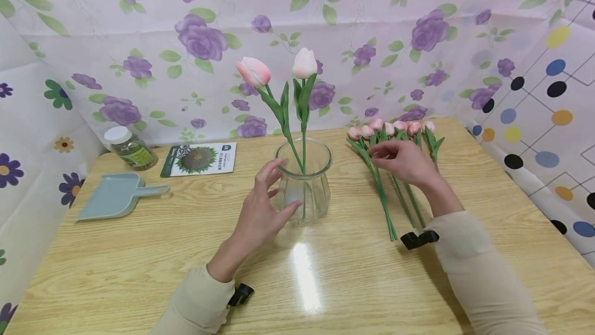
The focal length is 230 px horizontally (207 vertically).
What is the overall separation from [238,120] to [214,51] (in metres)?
0.186

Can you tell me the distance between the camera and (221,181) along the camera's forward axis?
0.540 m

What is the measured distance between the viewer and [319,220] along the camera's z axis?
1.573 ft

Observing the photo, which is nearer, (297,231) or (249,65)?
(249,65)

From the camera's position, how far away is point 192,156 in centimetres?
57.8

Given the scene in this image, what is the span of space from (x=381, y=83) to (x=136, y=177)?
630 mm

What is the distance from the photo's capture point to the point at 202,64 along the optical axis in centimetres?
45.8

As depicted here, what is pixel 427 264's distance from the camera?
1.379 feet

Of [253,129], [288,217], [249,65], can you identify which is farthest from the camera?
[253,129]

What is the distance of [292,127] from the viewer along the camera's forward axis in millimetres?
676

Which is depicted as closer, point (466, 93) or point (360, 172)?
point (360, 172)

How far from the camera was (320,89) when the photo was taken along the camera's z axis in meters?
0.553

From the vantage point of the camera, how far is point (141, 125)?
1.806ft

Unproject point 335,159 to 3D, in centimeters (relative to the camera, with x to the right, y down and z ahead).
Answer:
(9.3, -2.4, 58.2)

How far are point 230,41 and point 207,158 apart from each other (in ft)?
0.967

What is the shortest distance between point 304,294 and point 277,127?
0.444 meters

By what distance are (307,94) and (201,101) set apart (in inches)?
12.03

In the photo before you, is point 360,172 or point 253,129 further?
point 253,129

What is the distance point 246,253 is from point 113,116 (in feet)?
1.565

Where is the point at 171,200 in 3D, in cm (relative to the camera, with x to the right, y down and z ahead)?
(-28.6, 8.1, 51.1)

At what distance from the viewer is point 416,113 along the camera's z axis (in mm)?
667

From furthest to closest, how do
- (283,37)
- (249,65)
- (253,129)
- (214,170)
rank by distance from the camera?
1. (253,129)
2. (214,170)
3. (283,37)
4. (249,65)

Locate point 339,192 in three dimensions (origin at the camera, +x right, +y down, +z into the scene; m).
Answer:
(0.091, 0.062, 0.522)
